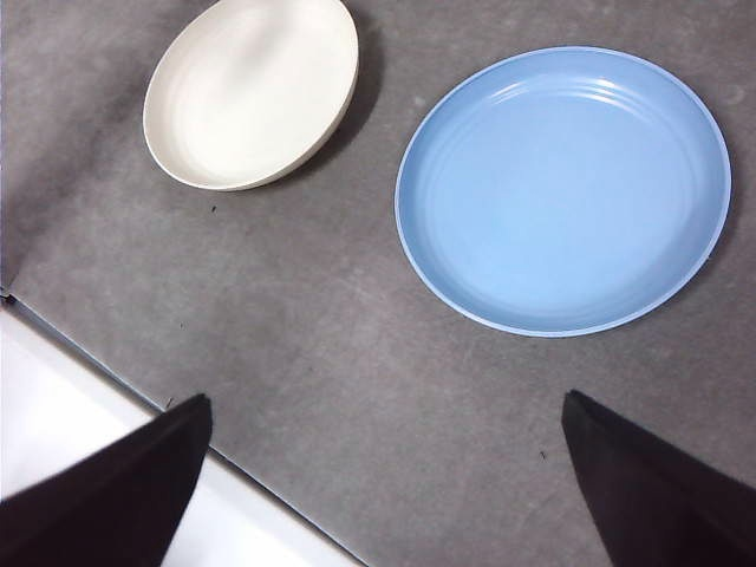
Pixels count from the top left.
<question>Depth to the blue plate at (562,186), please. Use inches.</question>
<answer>about 14.0 inches</answer>
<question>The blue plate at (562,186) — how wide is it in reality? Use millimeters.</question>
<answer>about 199 millimeters</answer>
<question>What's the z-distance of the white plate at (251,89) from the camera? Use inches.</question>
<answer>about 18.3 inches</answer>
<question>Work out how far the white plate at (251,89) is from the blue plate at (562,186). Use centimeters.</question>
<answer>about 28.0 centimeters</answer>
